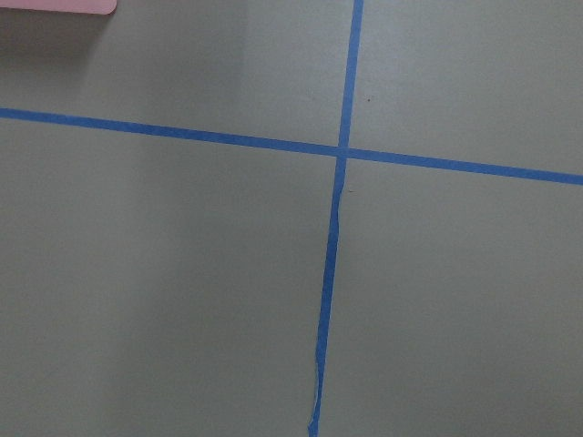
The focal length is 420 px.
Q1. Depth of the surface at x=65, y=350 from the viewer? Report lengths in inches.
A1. 15.0 inches

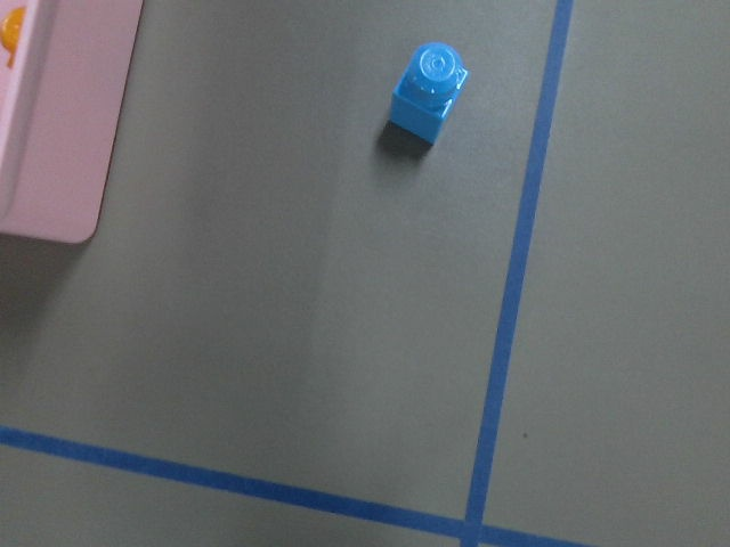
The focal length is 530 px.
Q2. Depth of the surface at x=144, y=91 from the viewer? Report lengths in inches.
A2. 12.3 inches

